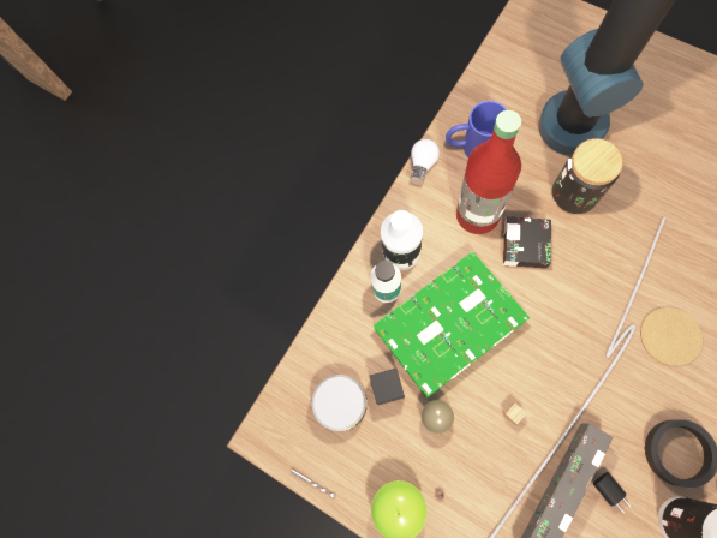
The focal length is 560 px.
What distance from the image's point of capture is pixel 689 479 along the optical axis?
2.690 feet

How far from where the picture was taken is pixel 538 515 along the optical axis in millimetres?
806

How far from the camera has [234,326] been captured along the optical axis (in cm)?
165.2

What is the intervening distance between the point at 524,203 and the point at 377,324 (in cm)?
33.5

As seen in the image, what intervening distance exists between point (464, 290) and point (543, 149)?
308 mm

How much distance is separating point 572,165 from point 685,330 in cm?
32.1

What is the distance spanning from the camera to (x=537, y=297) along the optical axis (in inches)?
36.53

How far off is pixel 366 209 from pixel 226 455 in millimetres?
814

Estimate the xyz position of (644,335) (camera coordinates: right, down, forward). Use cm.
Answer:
(45.5, 10.6, 89.3)

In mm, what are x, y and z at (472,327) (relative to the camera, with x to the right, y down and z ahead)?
(181, 92, 891)

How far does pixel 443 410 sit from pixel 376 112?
3.974ft

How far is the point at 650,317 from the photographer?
2.953 ft

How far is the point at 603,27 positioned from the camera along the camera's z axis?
760mm

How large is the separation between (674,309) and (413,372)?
1.419 ft

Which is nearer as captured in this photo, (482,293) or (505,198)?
(505,198)

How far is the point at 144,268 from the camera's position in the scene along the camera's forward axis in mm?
1726

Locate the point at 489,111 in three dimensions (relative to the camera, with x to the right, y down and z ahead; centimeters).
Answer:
(22.2, -26.8, 95.4)

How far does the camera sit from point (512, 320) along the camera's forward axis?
890 mm

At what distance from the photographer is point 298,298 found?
166.1 cm
